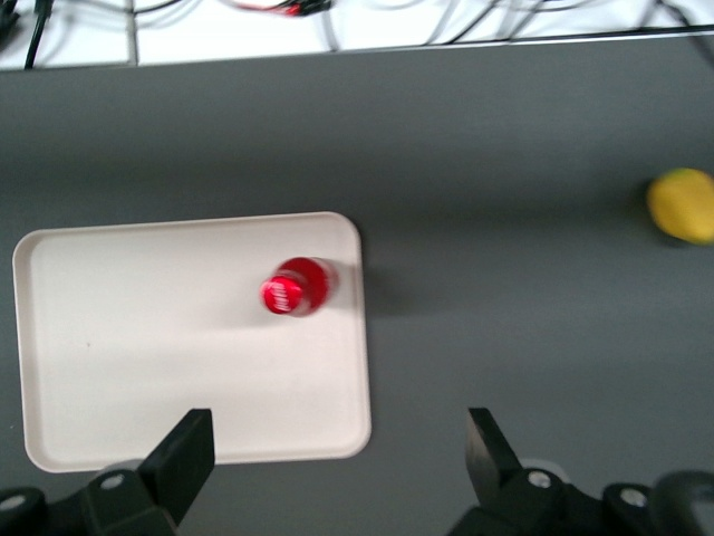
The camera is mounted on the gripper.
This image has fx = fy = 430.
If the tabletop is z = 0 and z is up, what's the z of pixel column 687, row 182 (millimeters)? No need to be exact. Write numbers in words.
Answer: Fifty millimetres.
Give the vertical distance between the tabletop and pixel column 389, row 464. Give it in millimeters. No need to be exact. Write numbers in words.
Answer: Zero millimetres.
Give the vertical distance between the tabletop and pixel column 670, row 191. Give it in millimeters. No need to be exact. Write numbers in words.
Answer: Forty-four millimetres.
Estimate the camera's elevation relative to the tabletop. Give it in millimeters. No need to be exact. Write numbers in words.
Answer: Four hundred seventy-five millimetres.
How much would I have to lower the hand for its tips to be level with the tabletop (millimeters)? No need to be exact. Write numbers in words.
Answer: Three hundred twenty millimetres.
